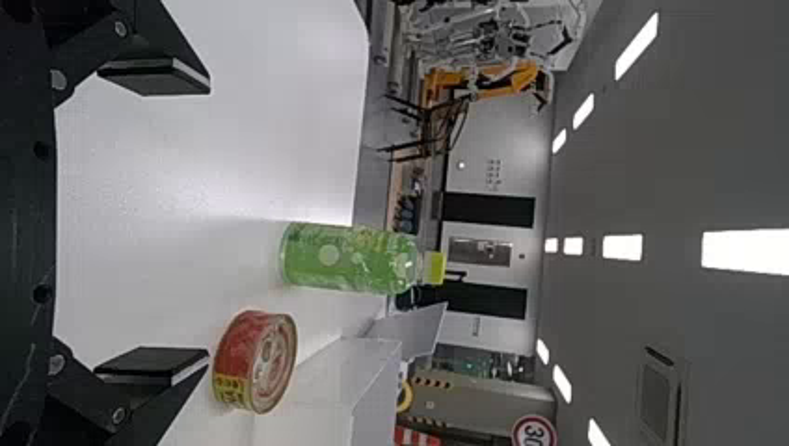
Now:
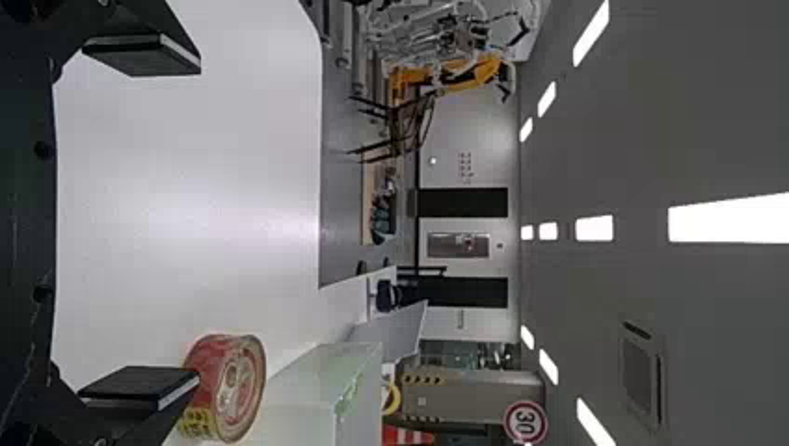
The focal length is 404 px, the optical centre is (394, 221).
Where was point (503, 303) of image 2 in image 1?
[520, 315]
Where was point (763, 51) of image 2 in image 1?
out of view
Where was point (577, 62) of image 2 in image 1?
[619, 75]
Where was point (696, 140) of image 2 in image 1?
[740, 164]
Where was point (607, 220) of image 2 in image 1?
[637, 239]
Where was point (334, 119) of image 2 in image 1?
[368, 117]
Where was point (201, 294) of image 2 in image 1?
[244, 271]
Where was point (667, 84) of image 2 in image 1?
[713, 104]
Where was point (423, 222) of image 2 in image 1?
[446, 225]
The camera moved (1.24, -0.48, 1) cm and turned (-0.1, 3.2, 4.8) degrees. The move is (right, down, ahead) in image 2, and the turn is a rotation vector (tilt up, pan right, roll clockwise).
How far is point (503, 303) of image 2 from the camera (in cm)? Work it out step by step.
Same point in image 1: (520, 315)
Lens distortion: small
Corrected for the turn = (520, 315) rotated by (0.1, -3.2, -4.8) degrees = (503, 303)
Disparity in x = 503 - 503 = 0 px, too small to triangulate
Depth by eye: about 1074.1 cm
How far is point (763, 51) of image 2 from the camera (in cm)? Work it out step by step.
Same point in image 1: out of view, so can't triangulate
Depth by eye: about 227.8 cm
